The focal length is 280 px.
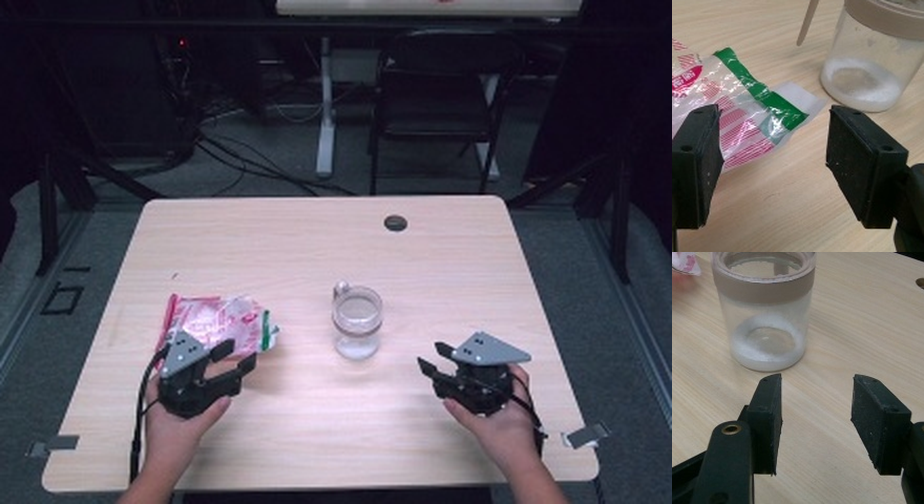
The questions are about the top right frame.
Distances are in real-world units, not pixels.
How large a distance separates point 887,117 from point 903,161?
195mm

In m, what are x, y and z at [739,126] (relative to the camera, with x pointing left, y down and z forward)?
(0.029, 0.000, 0.136)

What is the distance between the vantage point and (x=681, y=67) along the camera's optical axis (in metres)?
0.162

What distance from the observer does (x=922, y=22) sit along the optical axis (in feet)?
0.691

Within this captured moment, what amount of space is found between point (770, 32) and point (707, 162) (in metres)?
0.281

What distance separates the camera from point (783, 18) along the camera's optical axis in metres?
0.365

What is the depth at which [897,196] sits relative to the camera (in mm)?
82

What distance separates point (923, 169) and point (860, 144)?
0.018 m

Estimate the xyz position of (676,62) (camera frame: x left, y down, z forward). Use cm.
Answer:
(7.5, -3.9, 16.3)

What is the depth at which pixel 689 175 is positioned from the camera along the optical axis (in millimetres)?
73

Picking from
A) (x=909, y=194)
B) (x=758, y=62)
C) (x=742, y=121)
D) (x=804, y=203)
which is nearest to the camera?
(x=909, y=194)

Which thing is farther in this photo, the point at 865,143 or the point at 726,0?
the point at 726,0

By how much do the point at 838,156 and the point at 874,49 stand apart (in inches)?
5.85

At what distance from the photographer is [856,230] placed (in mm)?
184

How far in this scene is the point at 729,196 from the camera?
0.178 meters

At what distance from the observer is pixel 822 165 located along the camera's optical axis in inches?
8.40

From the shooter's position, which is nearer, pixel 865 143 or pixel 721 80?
pixel 865 143

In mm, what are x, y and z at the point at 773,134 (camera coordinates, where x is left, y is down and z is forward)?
(13, 4, 136)

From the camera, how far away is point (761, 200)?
182mm

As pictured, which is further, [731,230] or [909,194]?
[731,230]

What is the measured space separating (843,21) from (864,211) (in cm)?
18.7

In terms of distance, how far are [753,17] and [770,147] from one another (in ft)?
0.880

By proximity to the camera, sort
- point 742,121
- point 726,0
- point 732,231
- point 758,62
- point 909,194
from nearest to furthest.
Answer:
point 909,194 → point 742,121 → point 732,231 → point 758,62 → point 726,0
